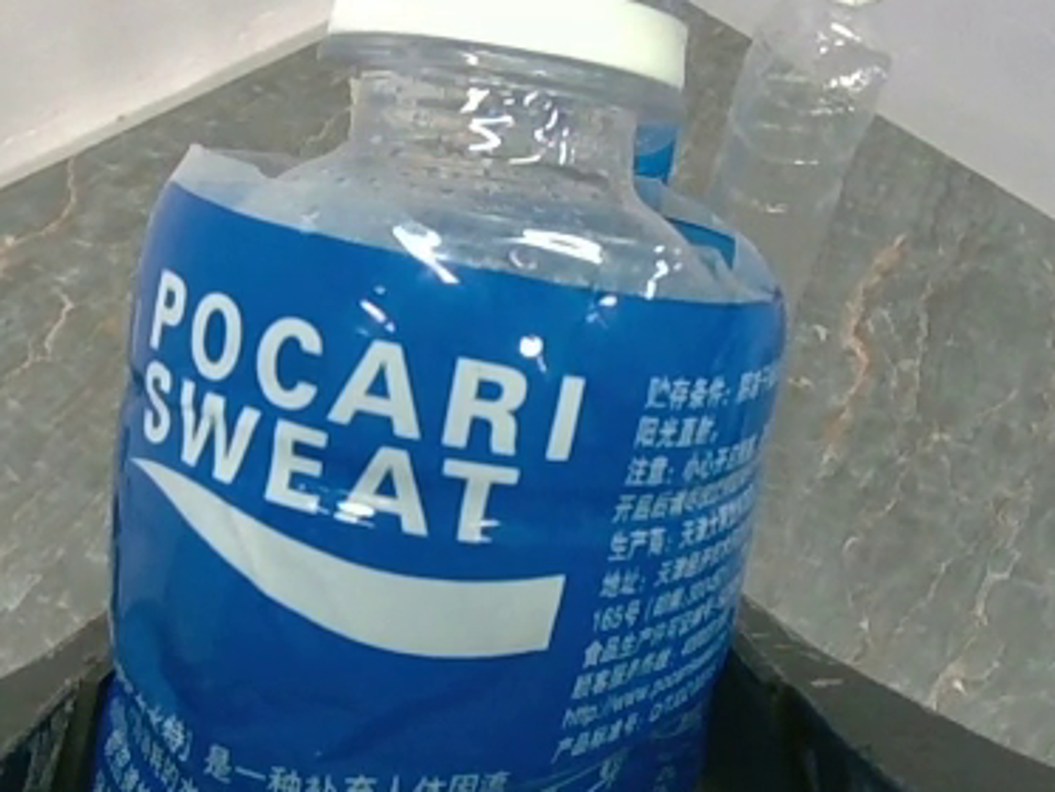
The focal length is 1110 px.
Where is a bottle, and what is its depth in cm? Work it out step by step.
Location: (815, 69)
Opposite edges: (747, 55), (875, 107)
Size in pixels = √((875 - 747)² + (107 - 55)²) = 138 px
Actual size ≈ 6.0 cm
Distance = focal length × actual size / size in pixels = 1110 × 6.0 / 138 = 48.3 cm
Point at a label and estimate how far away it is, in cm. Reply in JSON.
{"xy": [439, 504], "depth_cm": 7.5}
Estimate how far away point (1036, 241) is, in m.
0.645
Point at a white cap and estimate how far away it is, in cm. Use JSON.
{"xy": [496, 9], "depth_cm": 8.2}
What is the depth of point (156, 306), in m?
0.082
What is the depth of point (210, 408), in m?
0.077
